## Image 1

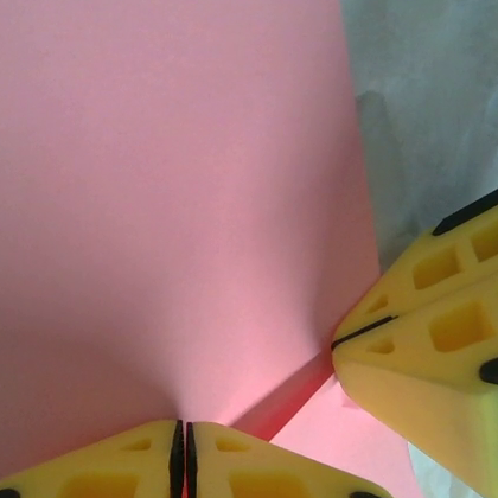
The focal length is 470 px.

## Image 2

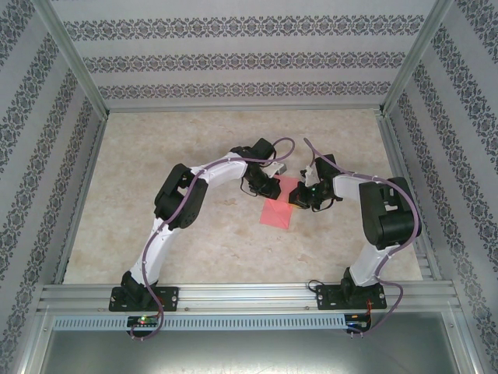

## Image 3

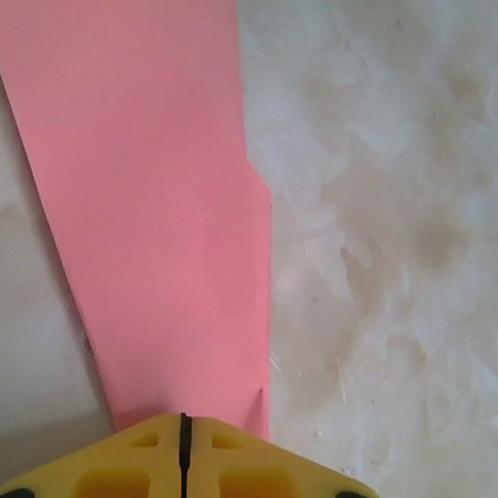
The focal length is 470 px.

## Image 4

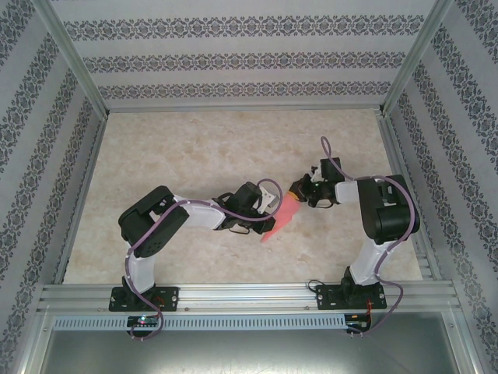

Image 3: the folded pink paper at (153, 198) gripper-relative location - Left: 1 cm, up: 4 cm and forward: 3 cm.
